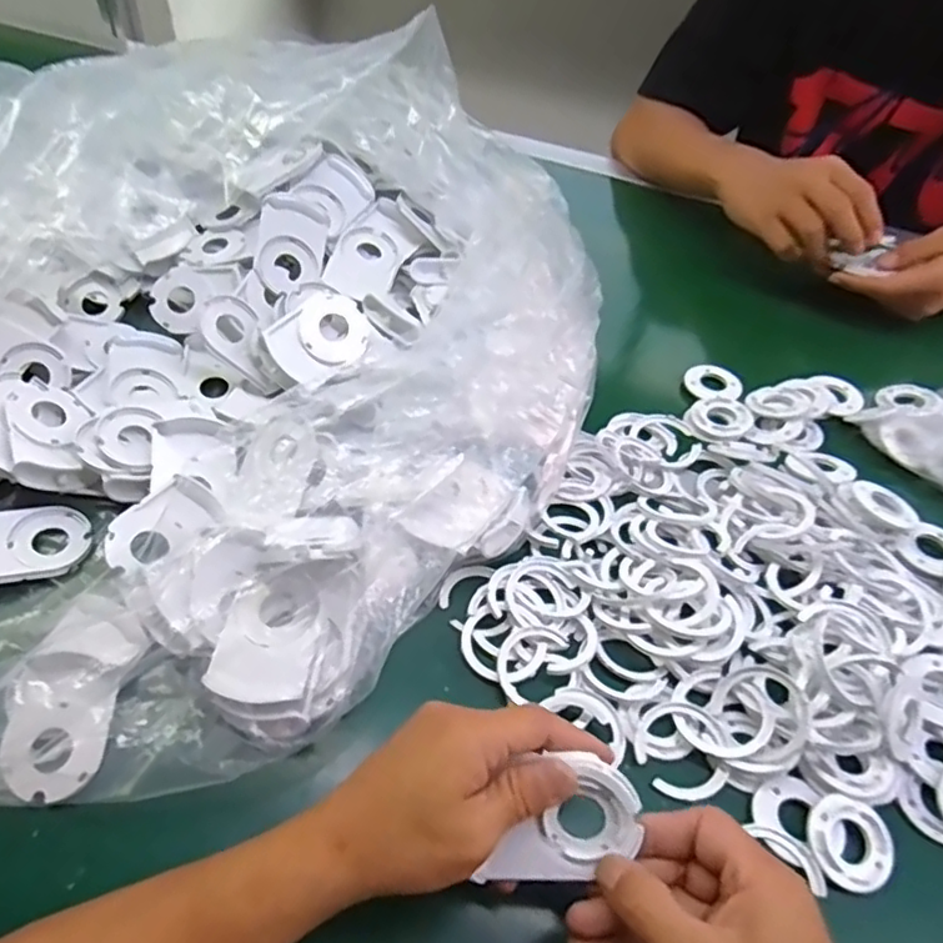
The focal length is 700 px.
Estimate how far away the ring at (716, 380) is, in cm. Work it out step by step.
Edge pixels: (683, 383), (743, 385)
Real span ≈ 4.9 cm
Span in the image = sqrt((743 - 683)^2 + (385 - 383)^2) = 60 px
Distance = focal length * real span / span in the image = 700 * 4.9 / 60 = 57.2 cm
